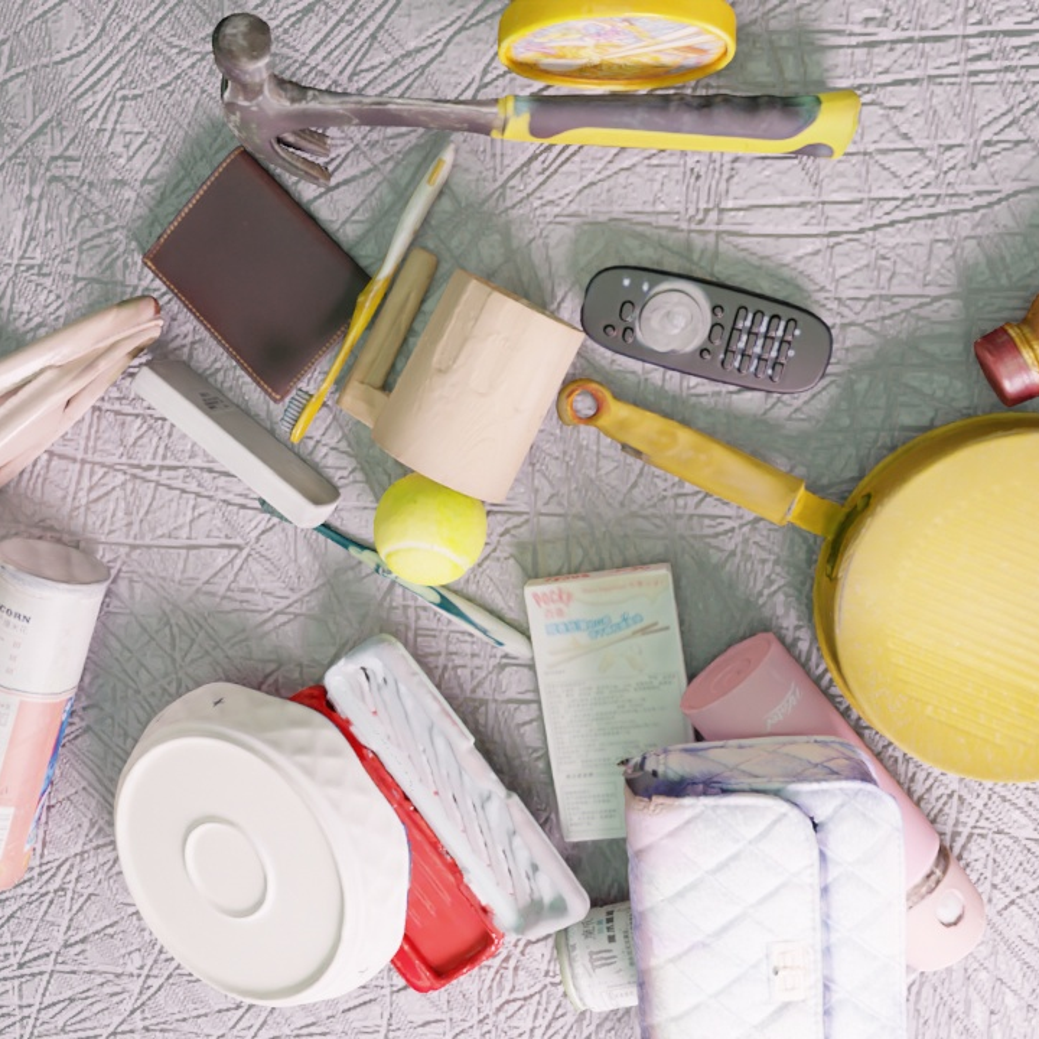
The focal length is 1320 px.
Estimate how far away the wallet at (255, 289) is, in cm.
77.7
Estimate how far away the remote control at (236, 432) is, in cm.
77.6
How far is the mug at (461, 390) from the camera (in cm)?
73.8
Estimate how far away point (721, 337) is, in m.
0.71
